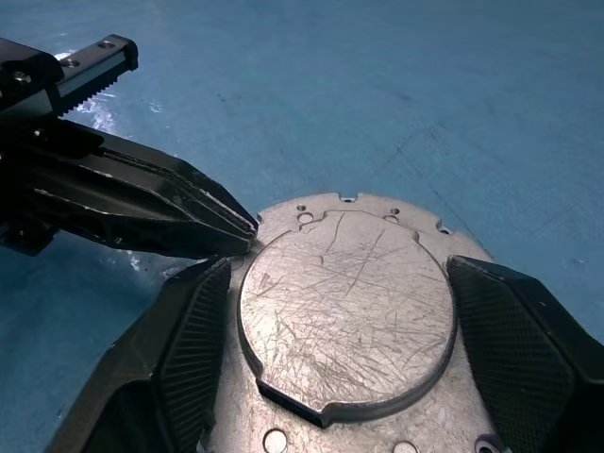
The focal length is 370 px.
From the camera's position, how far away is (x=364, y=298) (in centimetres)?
9.6

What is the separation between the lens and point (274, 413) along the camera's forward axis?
0.262 ft

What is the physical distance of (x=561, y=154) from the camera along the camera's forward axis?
0.200 metres

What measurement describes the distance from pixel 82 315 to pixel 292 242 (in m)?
0.096

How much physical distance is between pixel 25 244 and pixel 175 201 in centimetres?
5.7

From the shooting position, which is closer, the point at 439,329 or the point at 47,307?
the point at 439,329

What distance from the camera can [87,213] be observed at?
0.106 meters

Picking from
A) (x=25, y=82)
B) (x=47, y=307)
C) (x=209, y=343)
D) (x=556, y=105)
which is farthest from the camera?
(x=556, y=105)

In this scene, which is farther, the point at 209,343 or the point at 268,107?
the point at 268,107

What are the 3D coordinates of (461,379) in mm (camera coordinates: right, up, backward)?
(38, -35, -85)

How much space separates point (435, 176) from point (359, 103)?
3.13 inches

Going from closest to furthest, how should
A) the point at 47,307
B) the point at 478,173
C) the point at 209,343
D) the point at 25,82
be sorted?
1. the point at 209,343
2. the point at 25,82
3. the point at 47,307
4. the point at 478,173

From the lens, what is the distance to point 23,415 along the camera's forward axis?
4.80 inches

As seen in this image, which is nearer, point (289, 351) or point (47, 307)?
point (289, 351)

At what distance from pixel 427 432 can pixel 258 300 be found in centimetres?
4.8

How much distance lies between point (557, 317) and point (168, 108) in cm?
23.7

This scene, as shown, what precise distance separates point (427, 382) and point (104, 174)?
102 millimetres

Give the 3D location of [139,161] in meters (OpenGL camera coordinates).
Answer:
(-0.049, 0.020, -0.116)

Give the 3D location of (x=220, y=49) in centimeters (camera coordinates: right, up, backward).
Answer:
(-6.0, 14.0, -29.1)

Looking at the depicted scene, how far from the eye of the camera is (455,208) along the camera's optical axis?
177mm

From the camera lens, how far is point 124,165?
113 mm

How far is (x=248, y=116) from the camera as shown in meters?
0.234

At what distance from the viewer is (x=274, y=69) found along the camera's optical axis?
0.890 ft
